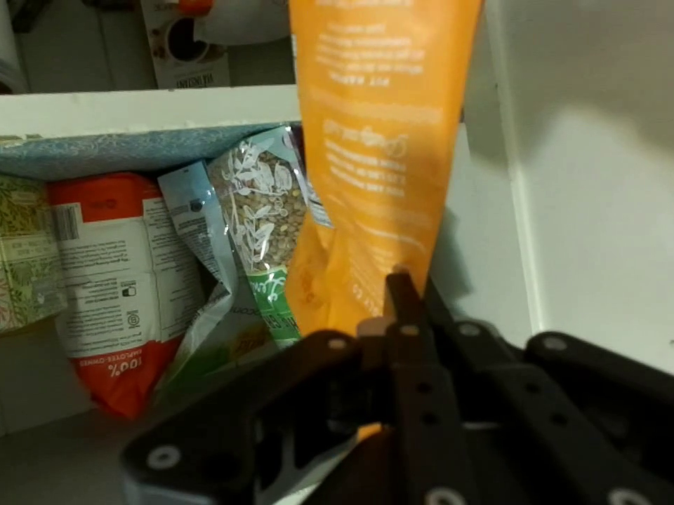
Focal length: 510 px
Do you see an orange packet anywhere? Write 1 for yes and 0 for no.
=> 1
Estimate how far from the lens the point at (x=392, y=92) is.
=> 143 mm
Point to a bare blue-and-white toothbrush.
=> I can't find the bare blue-and-white toothbrush in this picture.
